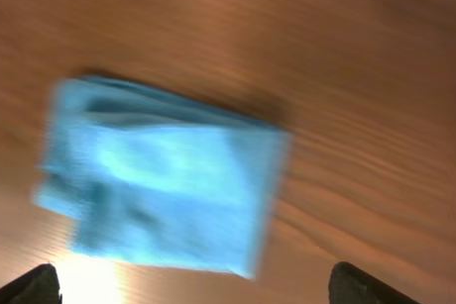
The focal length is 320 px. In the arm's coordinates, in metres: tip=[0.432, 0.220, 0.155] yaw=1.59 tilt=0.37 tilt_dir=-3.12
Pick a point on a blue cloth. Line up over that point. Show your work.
Blue cloth: at (163, 165)
Spot straight below the gripper: (189, 209)
Gap right in the image ≈ -0.018 m
Gap up in the image ≈ 0.030 m
Image right, in the arm's axes = (cos(yaw), sin(yaw)) = (cos(1.59), sin(1.59)) = (-0.019, 1.000)
Image up, in the arm's axes = (-sin(yaw), cos(yaw)) = (-1.000, -0.019)
Move = gap right × image right + gap up × image up = -0.018 × (-0.019, 1.000) + 0.030 × (-1.000, -0.019) = (-0.030, -0.019) m
Target = tip + move = (0.432, 0.220) + (-0.030, -0.019) = (0.402, 0.201) m
Length of the move = √((-0.030)² + (-0.019)²) = 0.036 m
Already lined up (within 0.02 m)? 0.036 ≥ 0.02, so no
